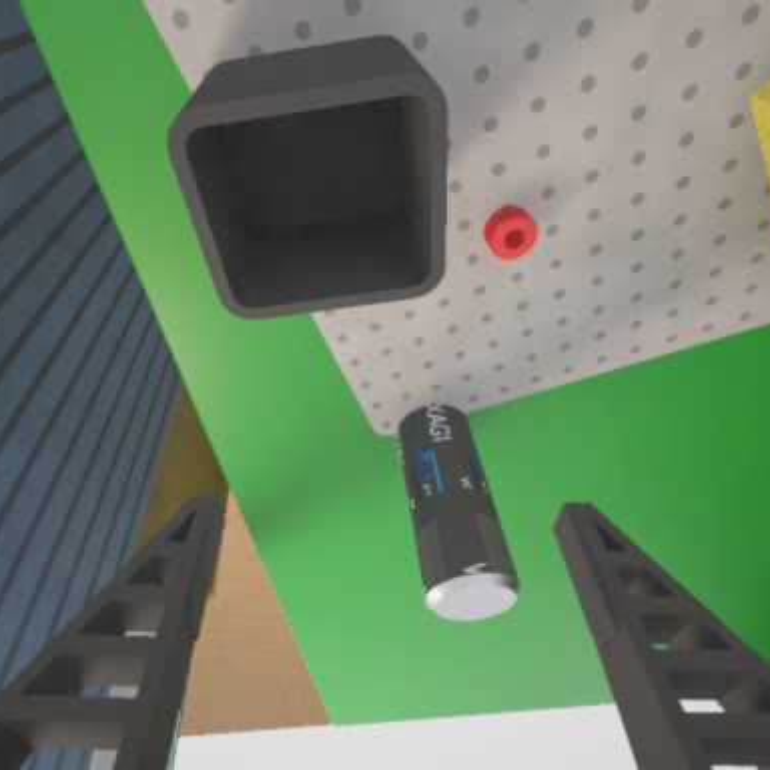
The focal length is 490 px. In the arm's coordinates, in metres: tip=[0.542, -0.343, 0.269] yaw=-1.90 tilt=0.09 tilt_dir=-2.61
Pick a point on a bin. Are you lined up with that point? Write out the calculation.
Bin: at (317, 177)
Spot straight below the gripper: (344, 182)
Error right in the image: about -0.013 m
Error up in the image: about 0.002 m
Image right, in the arm's axes = (cos(yaw), sin(yaw)) = (cos(-1.90), sin(-1.90)) = (-0.323, -0.946)
Image up, in the arm's axes = (-sin(yaw), cos(yaw)) = (0.946, -0.323)
Move = error right * image right + error up * image up = -0.013 * (-0.323, -0.946) + 0.002 * (0.946, -0.323) = (0.006, 0.012) m
New position = tip + move = (0.542, -0.343) + (0.006, 0.012) = (0.548, -0.331) m
Length of the move = sqrt(0.006^2 + 0.012^2) = 0.013 m
Lined up (within 0.02 m)? 0.013 < 0.02, so yes
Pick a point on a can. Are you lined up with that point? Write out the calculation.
Can: at (454, 518)
Spot straight below the gripper: (344, 182)
Error right in the image: about 0.059 m
Error up in the image: about -0.157 m
Image right, in the arm's axes = (cos(yaw), sin(yaw)) = (cos(-1.90), sin(-1.90)) = (-0.323, -0.946)
Image up, in the arm's axes = (-sin(yaw), cos(yaw)) = (0.946, -0.323)
Move = error right * image right + error up * image up = 0.059 * (-0.323, -0.946) + (-0.157) * (0.946, -0.323) = (-0.168, -0.005) m
New position = tip + move = (0.542, -0.343) + (-0.168, -0.005) = (0.374, -0.348) m
Length of the move = sqrt((-0.168)^2 + (-0.005)^2) = 0.168 m
Lined up (within 0.02 m)? 0.168 >= 0.02, so no
